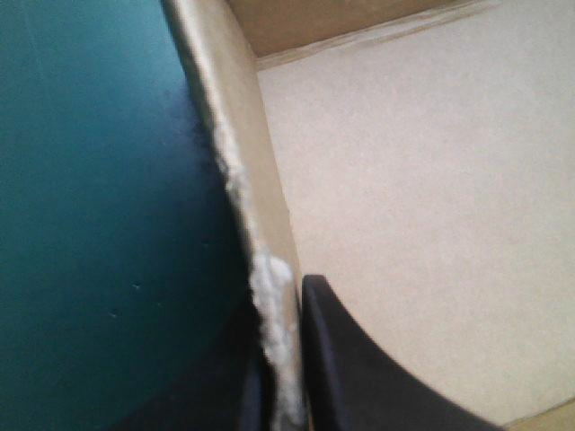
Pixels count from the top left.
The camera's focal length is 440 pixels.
3D distance between the point at (473, 291) and the point at (67, 390) = 15.1 centimeters
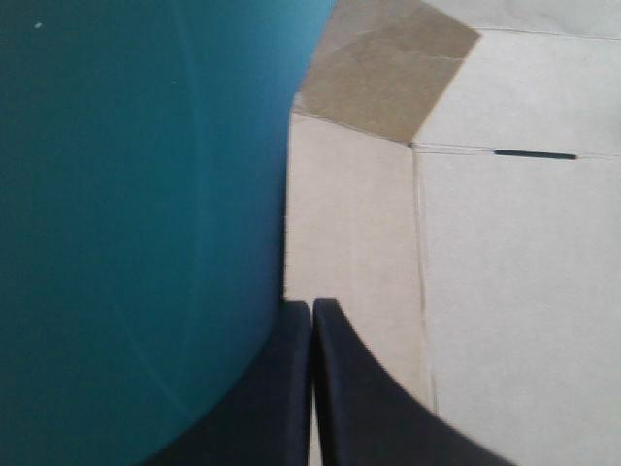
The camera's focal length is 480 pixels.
3D distance between the point at (304, 371) and the point at (289, 62) = 29.5 centimeters
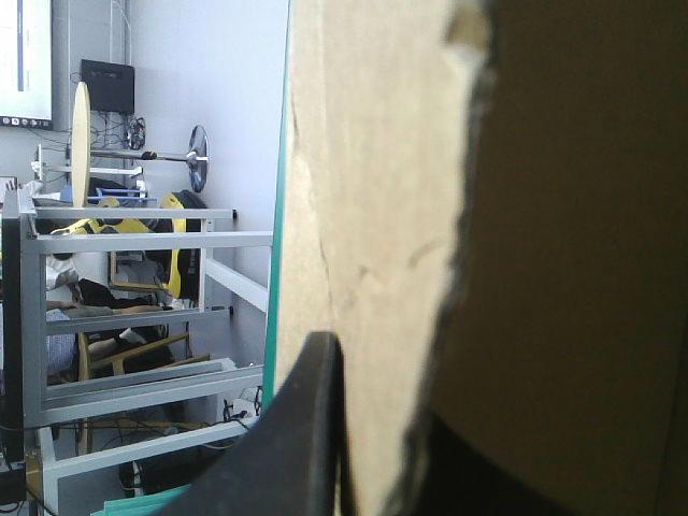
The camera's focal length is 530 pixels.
3D distance between the point at (151, 473) and the point at (320, 354) = 108.9 centimeters
